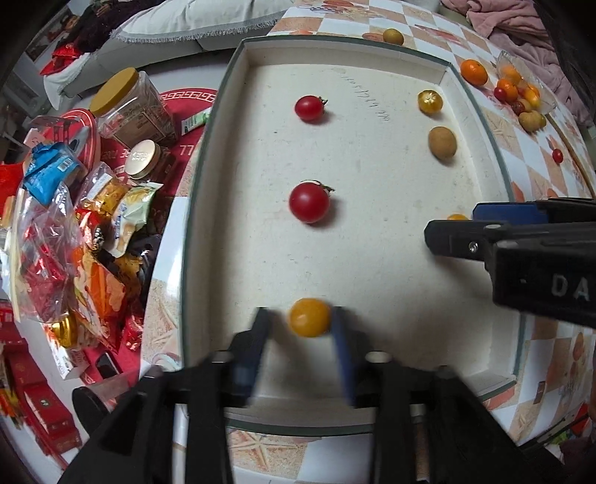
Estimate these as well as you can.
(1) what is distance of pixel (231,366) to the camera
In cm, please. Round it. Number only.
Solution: 7
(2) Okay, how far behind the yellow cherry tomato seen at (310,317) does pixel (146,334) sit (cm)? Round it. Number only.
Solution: 2
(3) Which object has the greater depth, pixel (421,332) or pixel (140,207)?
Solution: pixel (140,207)
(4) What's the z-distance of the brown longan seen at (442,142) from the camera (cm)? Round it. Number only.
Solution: 13
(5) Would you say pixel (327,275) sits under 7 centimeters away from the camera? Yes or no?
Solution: no
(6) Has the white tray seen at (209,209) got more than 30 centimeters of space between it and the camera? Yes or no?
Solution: no
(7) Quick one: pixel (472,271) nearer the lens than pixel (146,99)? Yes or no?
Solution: yes
